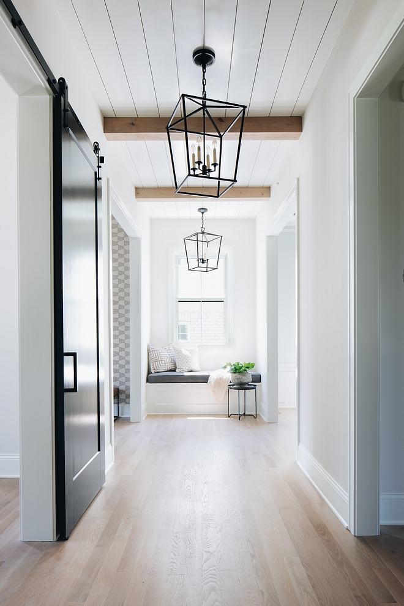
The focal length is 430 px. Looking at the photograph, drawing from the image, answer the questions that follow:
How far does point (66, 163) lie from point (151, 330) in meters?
4.66

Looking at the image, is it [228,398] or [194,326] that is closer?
[228,398]

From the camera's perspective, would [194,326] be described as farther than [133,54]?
Yes

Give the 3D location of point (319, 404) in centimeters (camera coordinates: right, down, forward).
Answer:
(86, 74, 309)

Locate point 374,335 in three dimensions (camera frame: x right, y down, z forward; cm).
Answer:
(94, 17, 231)

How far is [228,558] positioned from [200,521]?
0.47 metres

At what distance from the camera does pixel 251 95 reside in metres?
3.17

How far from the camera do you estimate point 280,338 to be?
23.0 feet

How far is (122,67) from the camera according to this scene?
281 centimetres

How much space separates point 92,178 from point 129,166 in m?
1.67

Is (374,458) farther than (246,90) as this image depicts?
No

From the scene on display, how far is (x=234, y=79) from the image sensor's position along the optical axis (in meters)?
2.94

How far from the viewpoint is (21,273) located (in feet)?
7.46

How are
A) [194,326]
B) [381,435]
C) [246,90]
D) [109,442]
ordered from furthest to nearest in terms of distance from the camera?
1. [194,326]
2. [109,442]
3. [246,90]
4. [381,435]

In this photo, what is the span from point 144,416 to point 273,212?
3216 mm

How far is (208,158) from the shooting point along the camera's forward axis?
243 cm

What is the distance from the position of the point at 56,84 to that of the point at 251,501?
9.21 feet

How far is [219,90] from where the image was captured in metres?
3.09

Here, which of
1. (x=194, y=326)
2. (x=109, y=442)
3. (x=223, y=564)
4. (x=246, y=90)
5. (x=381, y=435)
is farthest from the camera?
(x=194, y=326)

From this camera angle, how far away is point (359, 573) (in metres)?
1.96

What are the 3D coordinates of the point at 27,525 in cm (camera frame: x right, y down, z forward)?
(-94, 120, 229)

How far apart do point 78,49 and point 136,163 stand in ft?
6.13

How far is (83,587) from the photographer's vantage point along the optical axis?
1893 mm
